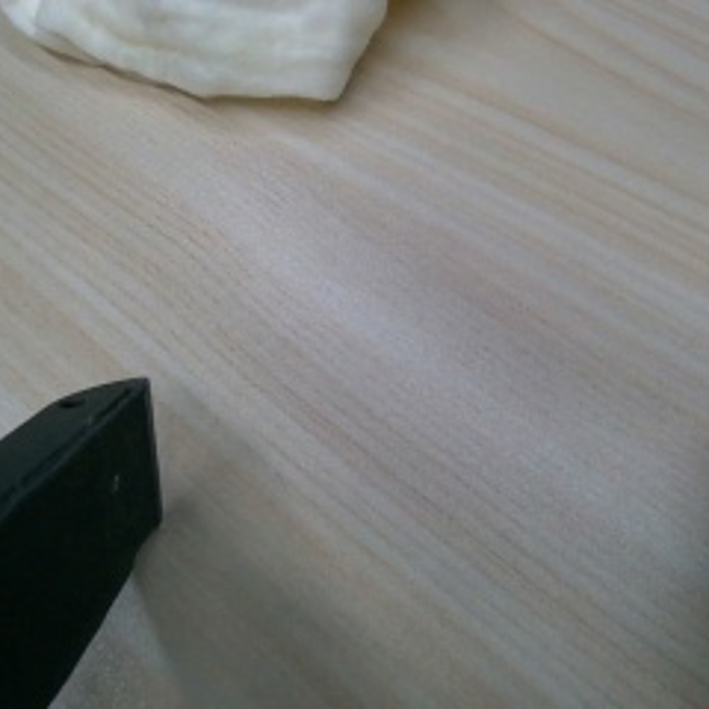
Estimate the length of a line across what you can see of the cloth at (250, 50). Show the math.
Physical span ≈ 7.1 cm
Endpoints: (48, 50), (364, 50)
Span in the image = 364 - 48 = 316 px
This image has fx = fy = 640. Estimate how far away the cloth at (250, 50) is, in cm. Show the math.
Distance = focal length · physical span / span in the image = 640 · 7.1 / 316 = 14.4 cm
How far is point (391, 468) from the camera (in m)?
0.100
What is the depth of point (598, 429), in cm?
10.3
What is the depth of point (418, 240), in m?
0.120
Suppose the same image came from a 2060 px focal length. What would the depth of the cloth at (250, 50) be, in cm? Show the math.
Distance = focal length · physical span / span in the image = 2060 · 7.1 / 316 = 46.3 cm
